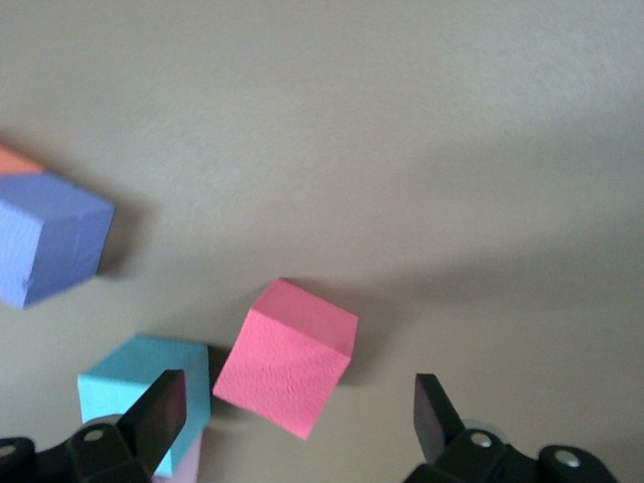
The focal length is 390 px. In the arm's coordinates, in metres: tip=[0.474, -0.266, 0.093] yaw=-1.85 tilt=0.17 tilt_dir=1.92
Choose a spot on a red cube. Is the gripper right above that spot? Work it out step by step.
Red cube: pixel (287, 356)
Where the gripper would land: (316, 349)
Gap right in the image ≈ -0.016 m
Gap up in the image ≈ -0.006 m
Image right, in the arm's axes = (cos(yaw), sin(yaw)) = (cos(-1.85), sin(-1.85)) = (-0.276, -0.961)
Image up, in the arm's axes = (-sin(yaw), cos(yaw)) = (0.961, -0.276)
Move = gap right × image right + gap up × image up = -0.016 × (-0.276, -0.961) + (-0.006) × (0.961, -0.276) = (-0.001, 0.017) m
Goal = tip + move = (0.474, -0.266) + (-0.001, 0.017) = (0.473, -0.249) m
Distance to move = √((-0.001)² + 0.017²) = 0.017 m
Lined up (within 0.02 m)? 0.017 < 0.02, so yes
